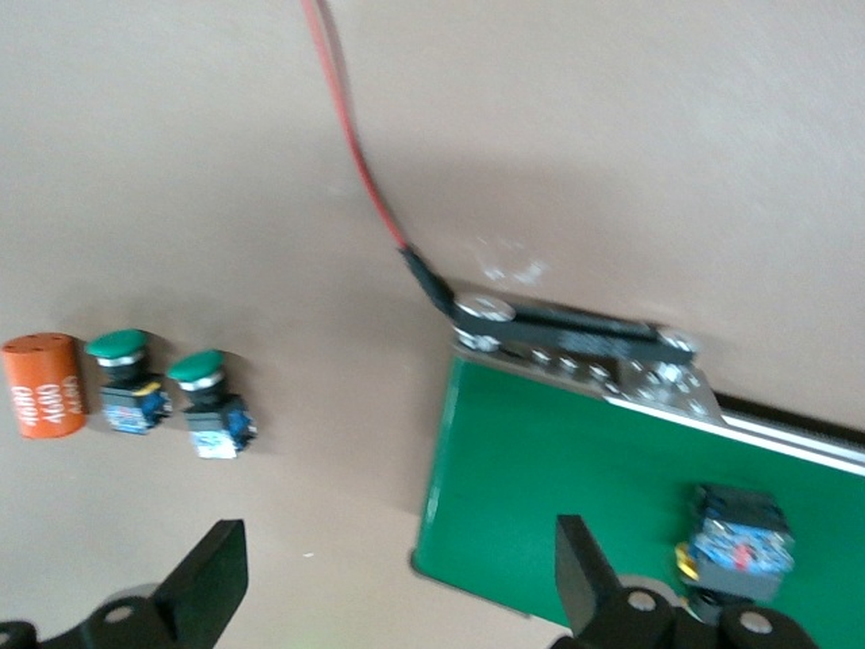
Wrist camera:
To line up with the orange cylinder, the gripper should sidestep left.
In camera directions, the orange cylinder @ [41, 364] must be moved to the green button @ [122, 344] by 0.074 meters to the right, 0.016 meters up and 0.016 meters back.
